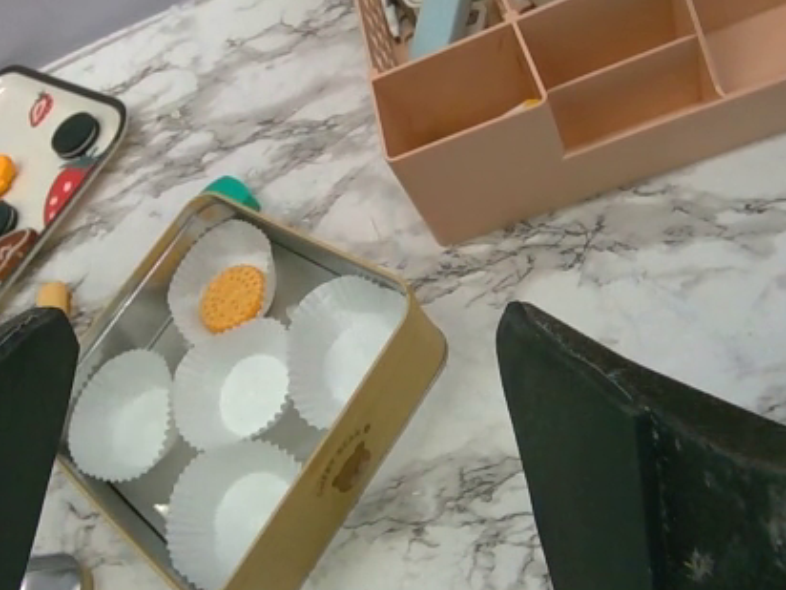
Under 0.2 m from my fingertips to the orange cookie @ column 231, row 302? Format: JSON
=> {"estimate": false}
